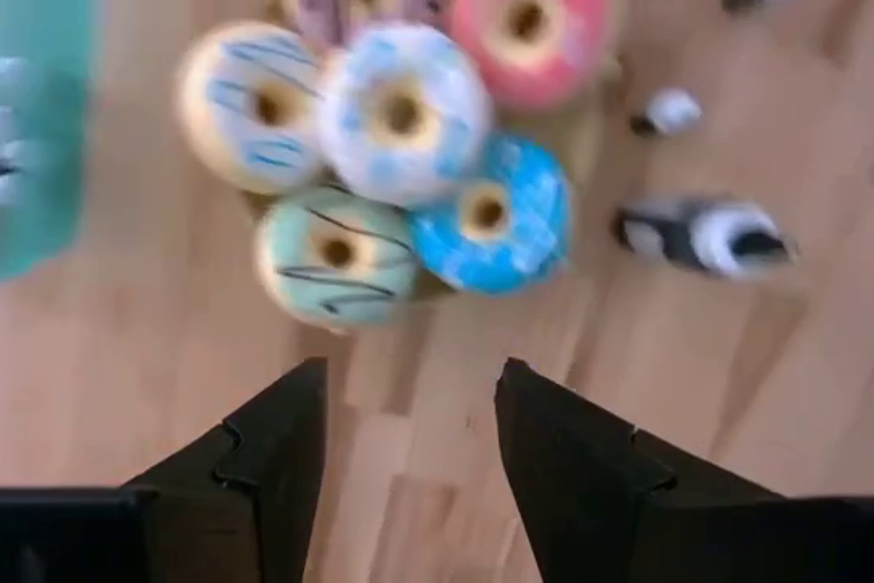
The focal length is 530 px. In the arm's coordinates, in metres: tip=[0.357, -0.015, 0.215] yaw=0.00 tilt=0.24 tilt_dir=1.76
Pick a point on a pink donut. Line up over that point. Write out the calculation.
Pink donut: at (533, 41)
Where the gripper would land: (408, 295)
Gap right in the picture ≈ 0.062 m
Gap up in the picture ≈ 0.125 m
Picture right, in the arm's axes = (cos(yaw), sin(yaw)) = (cos(0.00), sin(0.00)) = (1.000, 0.000)
Picture up, in the arm's axes = (-sin(yaw), cos(yaw)) = (0.000, 1.000)
Move = gap right × picture right + gap up × picture up = 0.062 × (1.000, 0.000) + 0.125 × (0.000, 1.000) = (0.062, 0.125) m
Goal = tip + move = (0.357, -0.015) + (0.062, 0.125) = (0.419, 0.110) m
Distance to move = √(0.062² + 0.125²) = 0.140 m
Lined up before moving (within 0.02 m)? 0.140 ≥ 0.02, so no
